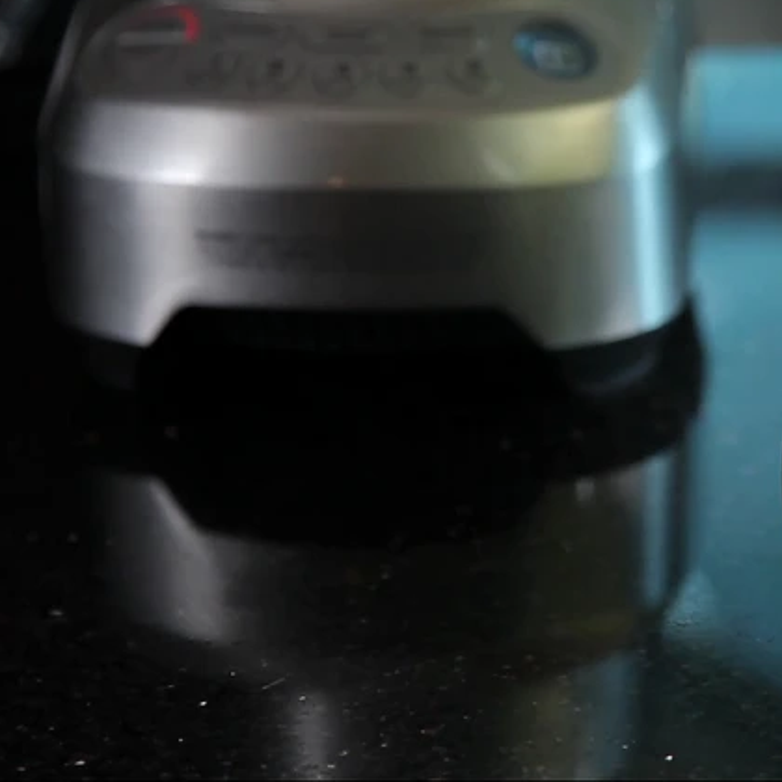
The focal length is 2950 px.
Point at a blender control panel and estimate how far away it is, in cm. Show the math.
Location: (345, 56)
Opposite edges: (95, 45), (598, 60)
Apparent span = √((598 - 95)² + (60 - 45)²) = 503 px
True span ≈ 12.7 cm
Distance = focal length · true span / apparent span = 2950 · 12.7 / 503 = 74.5 cm
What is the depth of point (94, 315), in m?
0.757
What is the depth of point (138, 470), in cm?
71.9
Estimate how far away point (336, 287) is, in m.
0.738
